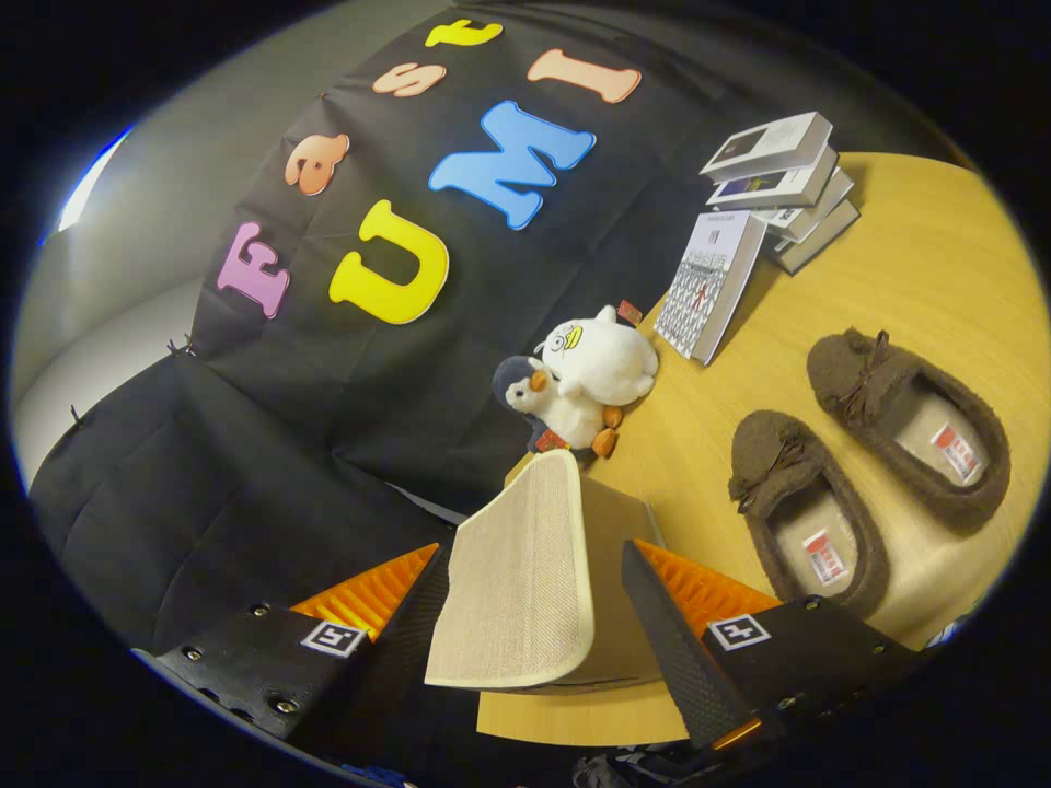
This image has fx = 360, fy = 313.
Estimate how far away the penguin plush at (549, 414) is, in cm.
61.8
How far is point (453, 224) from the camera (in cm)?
76.1
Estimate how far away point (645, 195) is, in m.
0.696
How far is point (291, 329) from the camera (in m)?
0.899
